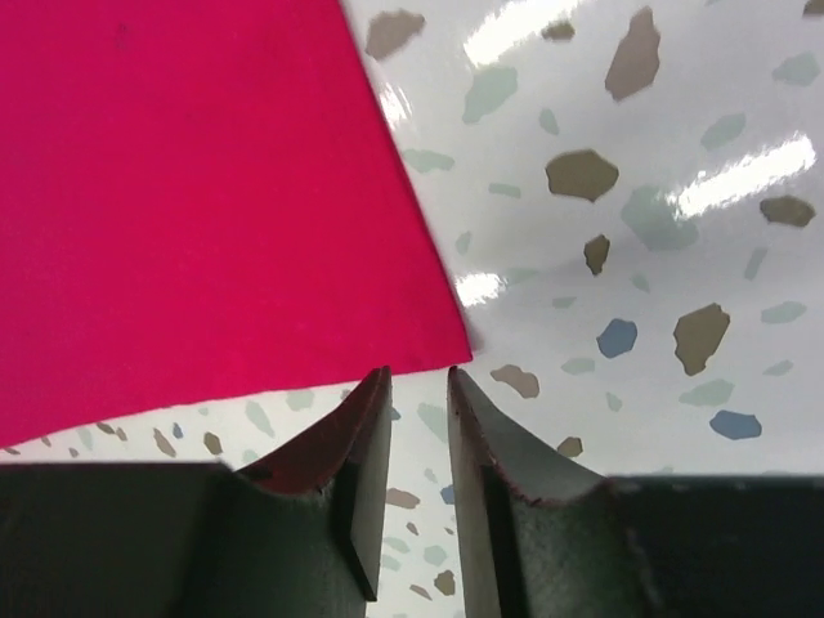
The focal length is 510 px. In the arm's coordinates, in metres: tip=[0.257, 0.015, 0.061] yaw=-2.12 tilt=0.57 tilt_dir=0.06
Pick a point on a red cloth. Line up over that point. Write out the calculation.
Red cloth: pixel (213, 231)
Going straight down, the gripper lands at: (463, 315)
Error right in the image: about -0.108 m
Error up in the image: about 0.024 m
Image right, in the arm's axes = (cos(yaw), sin(yaw)) = (cos(-2.12), sin(-2.12)) = (-0.522, -0.853)
Image up, in the arm's axes = (-sin(yaw), cos(yaw)) = (0.853, -0.522)
Move = error right * image right + error up * image up = -0.108 * (-0.522, -0.853) + 0.024 * (0.853, -0.522) = (0.077, 0.080) m
Target = tip + move = (0.257, 0.015) + (0.077, 0.080) = (0.334, 0.095) m
Length of the move = sqrt(0.077^2 + 0.080^2) = 0.111 m
Lined up before the move (within 0.02 m)? 0.111 >= 0.02, so no
